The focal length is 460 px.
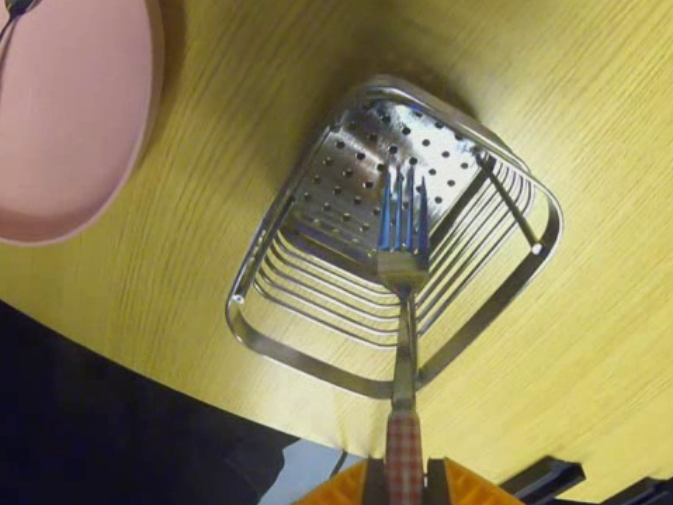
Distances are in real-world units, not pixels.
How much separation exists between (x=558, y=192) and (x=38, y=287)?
341 mm

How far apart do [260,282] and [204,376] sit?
0.325 feet

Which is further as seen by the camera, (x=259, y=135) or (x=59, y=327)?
(x=59, y=327)

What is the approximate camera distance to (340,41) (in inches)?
7.48

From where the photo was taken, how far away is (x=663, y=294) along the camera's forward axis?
234 mm

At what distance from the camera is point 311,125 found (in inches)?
8.38

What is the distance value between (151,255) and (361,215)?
0.415ft

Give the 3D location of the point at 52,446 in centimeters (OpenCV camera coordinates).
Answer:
(-23.8, 16.7, 28.6)

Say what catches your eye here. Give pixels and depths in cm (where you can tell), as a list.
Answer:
- wire cutlery holder (288, 303)
- fork (403, 322)
- round wooden table (625, 183): 20.3 cm
- pink plate (92, 99): 20.6 cm

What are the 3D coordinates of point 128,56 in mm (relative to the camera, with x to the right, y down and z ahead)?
(-107, -111, 193)

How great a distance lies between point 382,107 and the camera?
199mm

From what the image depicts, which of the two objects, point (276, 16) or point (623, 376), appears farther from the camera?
point (623, 376)

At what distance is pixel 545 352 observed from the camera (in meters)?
0.265

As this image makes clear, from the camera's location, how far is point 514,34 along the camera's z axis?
17.7cm

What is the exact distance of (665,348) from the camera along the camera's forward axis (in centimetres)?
25.5

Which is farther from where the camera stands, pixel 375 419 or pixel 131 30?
pixel 375 419

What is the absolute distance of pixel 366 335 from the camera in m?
0.273

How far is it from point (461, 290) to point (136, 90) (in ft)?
0.686
